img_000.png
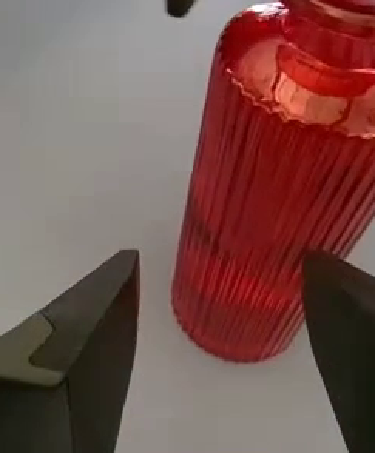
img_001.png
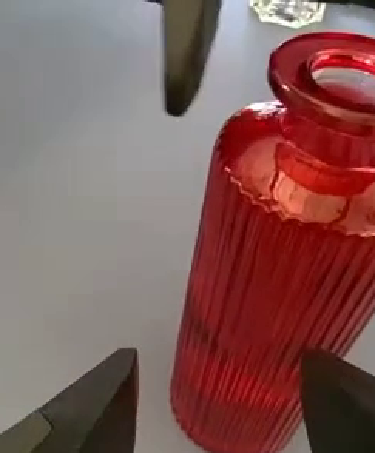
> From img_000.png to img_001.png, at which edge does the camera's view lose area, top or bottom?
bottom
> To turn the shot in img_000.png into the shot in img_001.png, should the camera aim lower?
no
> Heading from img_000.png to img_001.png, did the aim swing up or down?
up
